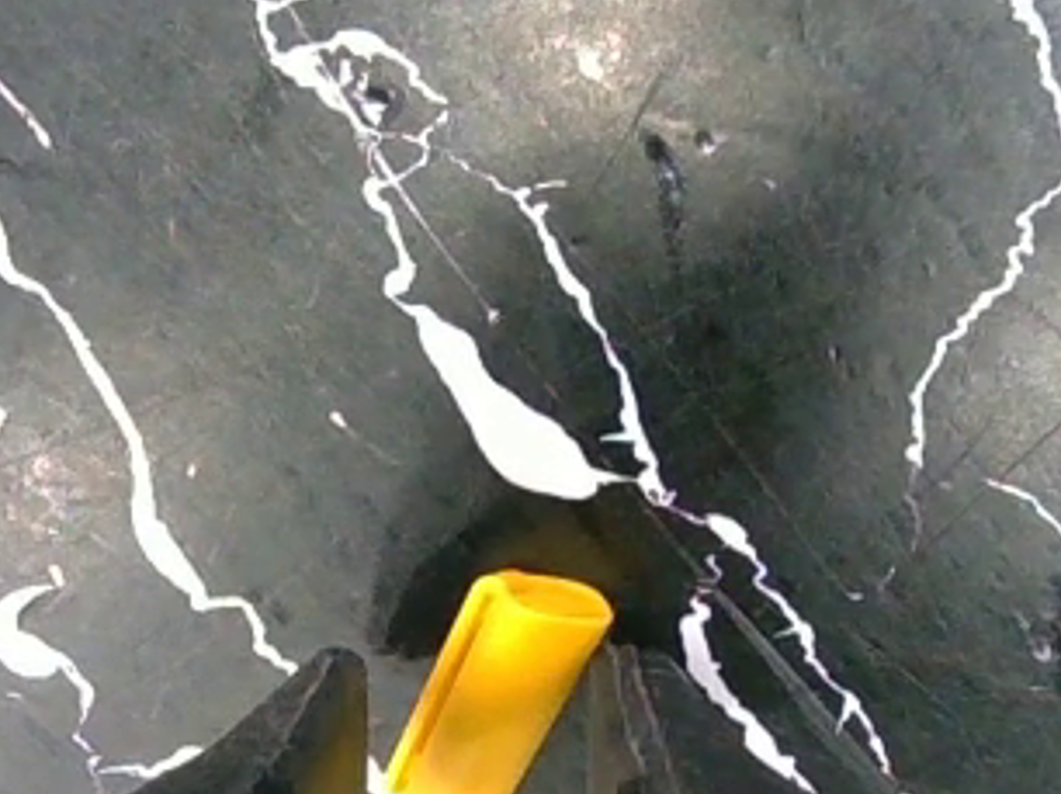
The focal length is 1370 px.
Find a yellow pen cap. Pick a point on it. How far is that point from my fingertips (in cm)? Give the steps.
Where the fingertips would meet: at (475, 673), depth ≈ 14.9 cm
Yellow pen cap: at (497, 674), depth ≈ 14.4 cm
Forward = object depth - fingertip depth = 14.4 - 14.9 = -0.5 cm
Right of the fingertips ≈ 0.3 cm
Down from the fingertips ≈ 0.0 cm
Total distance = √(forward² + right² + down²) = √((-0.5)² + 0.3² + 0.0²) = 0.6 cm
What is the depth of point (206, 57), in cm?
13.5
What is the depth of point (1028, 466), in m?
0.135
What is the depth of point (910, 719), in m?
0.148
